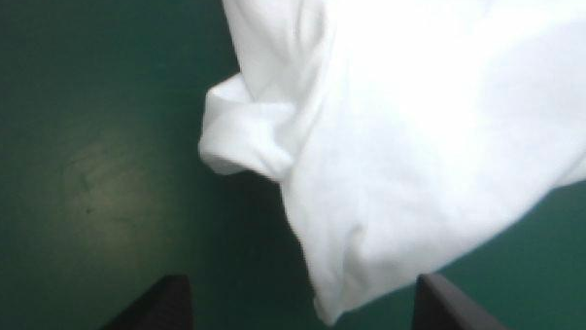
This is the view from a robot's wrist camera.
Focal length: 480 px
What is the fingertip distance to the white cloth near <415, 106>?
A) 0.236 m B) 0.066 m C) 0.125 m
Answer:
B) 0.066 m
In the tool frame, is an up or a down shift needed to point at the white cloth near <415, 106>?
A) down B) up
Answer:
B) up
